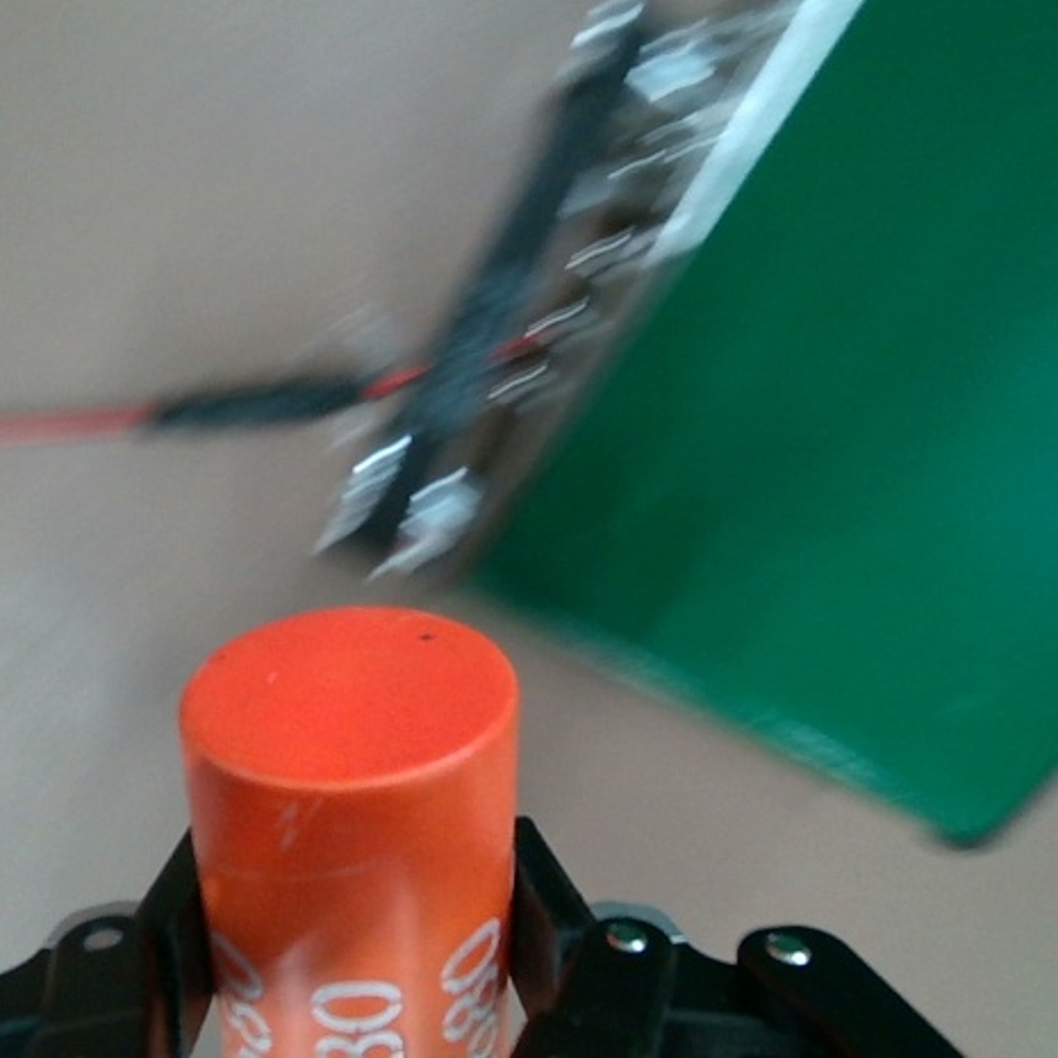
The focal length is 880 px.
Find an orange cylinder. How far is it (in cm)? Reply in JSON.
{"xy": [351, 733], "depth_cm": 11.1}
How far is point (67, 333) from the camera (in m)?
0.22
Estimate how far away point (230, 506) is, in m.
0.24
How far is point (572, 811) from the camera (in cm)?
28.6
